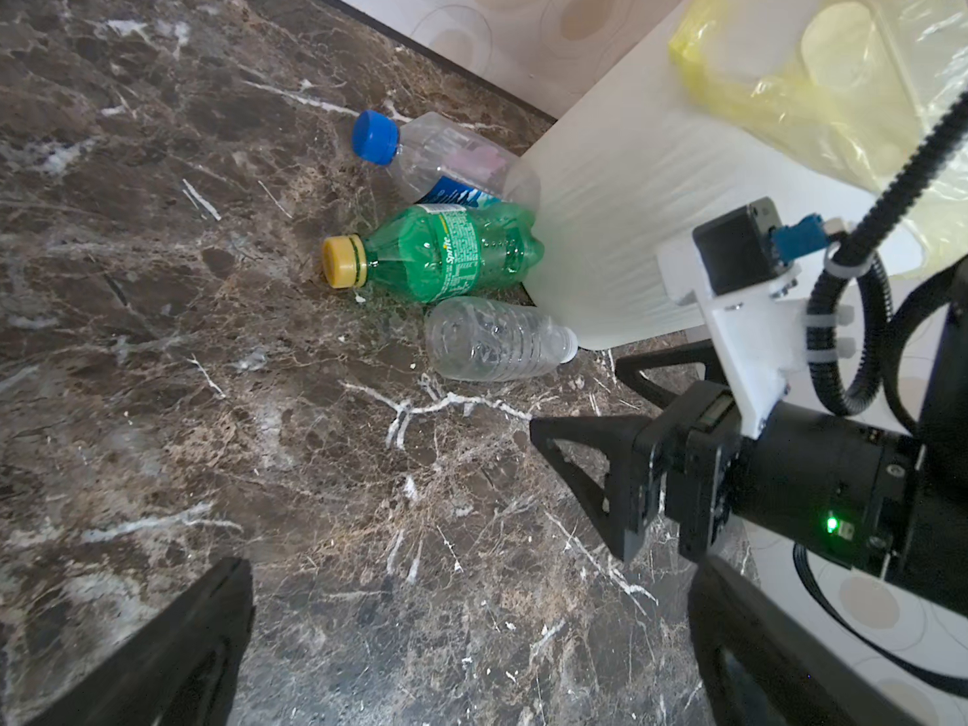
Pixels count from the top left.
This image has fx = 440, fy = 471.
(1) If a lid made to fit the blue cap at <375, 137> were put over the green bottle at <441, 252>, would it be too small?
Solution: yes
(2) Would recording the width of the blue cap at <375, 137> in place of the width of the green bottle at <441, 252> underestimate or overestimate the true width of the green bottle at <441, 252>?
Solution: underestimate
